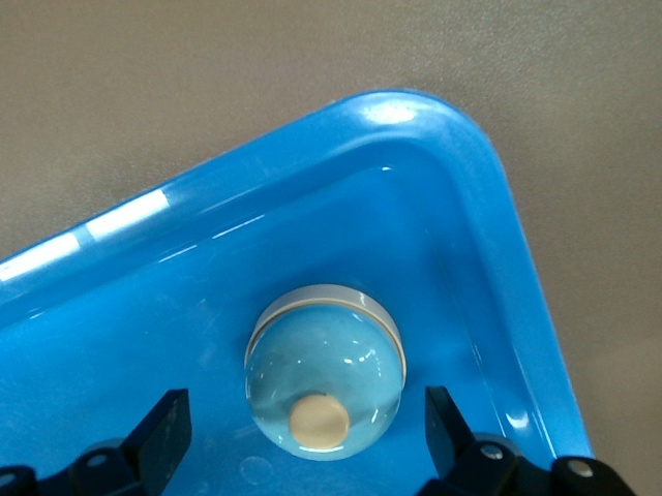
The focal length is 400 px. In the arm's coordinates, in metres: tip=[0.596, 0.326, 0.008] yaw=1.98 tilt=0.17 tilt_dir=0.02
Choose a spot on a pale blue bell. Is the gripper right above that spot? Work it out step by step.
Pale blue bell: at (323, 373)
Where the gripper would land: (306, 395)
Gap right in the picture ≈ 0.009 m
Gap up in the picture ≈ 0.028 m
Picture right, in the arm's axes = (cos(yaw), sin(yaw)) = (cos(1.98), sin(1.98)) = (-0.398, 0.917)
Picture up, in the arm's axes = (-sin(yaw), cos(yaw)) = (-0.917, -0.398)
Move = gap right × picture right + gap up × picture up = 0.009 × (-0.398, 0.917) + 0.028 × (-0.917, -0.398) = (-0.029, -0.003) m
New position = tip + move = (0.596, 0.326) + (-0.029, -0.003) = (0.567, 0.323) m
Distance to move = √((-0.029)² + (-0.003)²) = 0.029 m
Lined up (within 0.02 m)? 0.029 ≥ 0.02, so no
